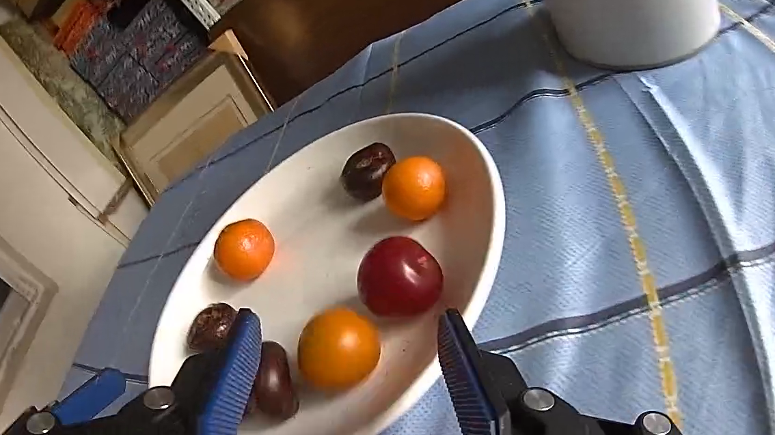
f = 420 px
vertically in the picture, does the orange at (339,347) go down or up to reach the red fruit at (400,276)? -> up
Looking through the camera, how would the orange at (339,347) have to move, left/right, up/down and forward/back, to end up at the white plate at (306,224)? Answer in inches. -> left 1.1 inches; up 2.0 inches; forward 5.4 inches
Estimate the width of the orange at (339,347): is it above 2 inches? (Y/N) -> N
